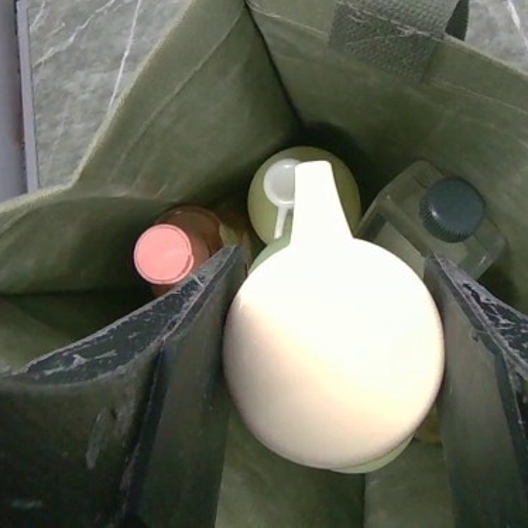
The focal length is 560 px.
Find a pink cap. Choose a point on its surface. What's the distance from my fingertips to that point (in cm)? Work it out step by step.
Where the fingertips would meet: at (347, 262), depth ≈ 14.9 cm
Pink cap: at (167, 256), depth ≈ 28.1 cm
Forward = object depth − fingertip depth = 28.1 − 14.9 = 13.2 cm
Right of the fingertips ≈ -9.1 cm
Down from the fingertips ≈ 1.3 cm
Total distance = √(forward² + right² + down²) = √(13.2² + (-9.1)² + 1.3²) = 16.1 cm
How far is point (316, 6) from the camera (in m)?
0.202
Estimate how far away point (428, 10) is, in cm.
18.5
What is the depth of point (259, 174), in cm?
36.9
